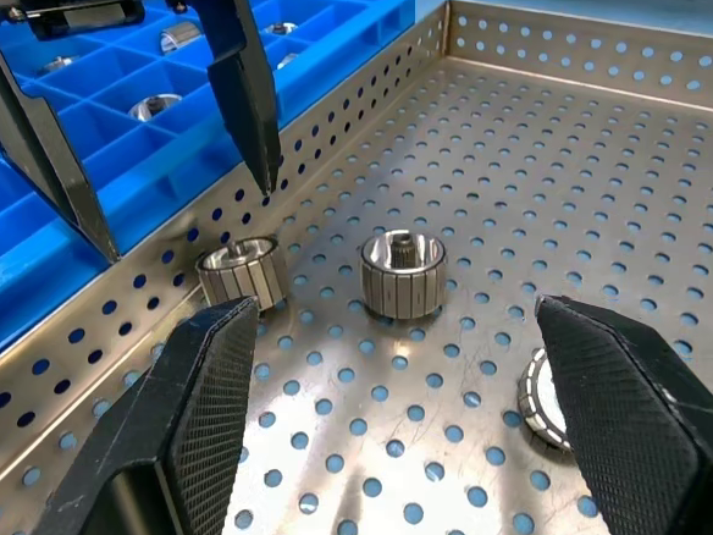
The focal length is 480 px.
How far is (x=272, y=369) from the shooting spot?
189 mm

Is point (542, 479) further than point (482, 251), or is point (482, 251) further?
point (482, 251)

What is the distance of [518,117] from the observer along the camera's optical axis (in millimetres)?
298

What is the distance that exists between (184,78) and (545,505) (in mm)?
293

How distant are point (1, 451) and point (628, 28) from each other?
38.4 cm

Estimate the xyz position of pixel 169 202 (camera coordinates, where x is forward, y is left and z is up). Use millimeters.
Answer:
(196, 78, 27)

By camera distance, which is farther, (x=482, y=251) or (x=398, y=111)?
(x=398, y=111)

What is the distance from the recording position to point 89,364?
0.187 metres

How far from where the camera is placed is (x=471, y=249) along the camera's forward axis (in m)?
0.227

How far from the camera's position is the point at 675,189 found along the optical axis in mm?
244

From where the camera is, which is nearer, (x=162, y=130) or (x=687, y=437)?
(x=687, y=437)

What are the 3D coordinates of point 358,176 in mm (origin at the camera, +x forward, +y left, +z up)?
(273, -1, 51)

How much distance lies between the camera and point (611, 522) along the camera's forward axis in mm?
75

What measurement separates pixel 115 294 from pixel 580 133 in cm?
26.1

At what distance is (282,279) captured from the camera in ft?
0.668

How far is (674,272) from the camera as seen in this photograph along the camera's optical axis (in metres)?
0.209

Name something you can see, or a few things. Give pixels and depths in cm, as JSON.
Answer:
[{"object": "blue tray", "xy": [153, 106], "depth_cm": 27.2}]

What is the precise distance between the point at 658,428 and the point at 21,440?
20.1cm
